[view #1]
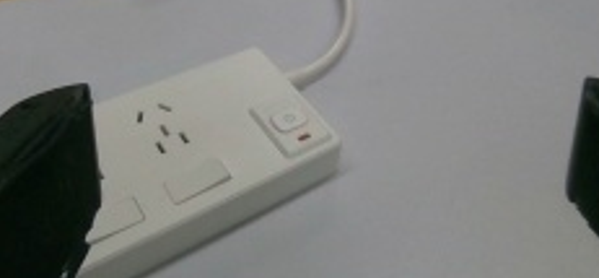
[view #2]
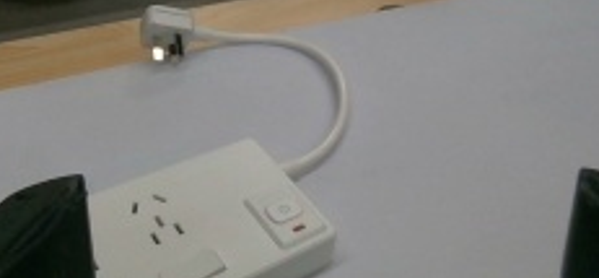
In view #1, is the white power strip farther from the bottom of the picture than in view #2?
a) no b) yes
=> b
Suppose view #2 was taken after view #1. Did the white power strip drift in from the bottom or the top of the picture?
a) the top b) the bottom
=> a
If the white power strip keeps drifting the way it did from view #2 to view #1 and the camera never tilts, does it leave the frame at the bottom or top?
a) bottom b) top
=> b
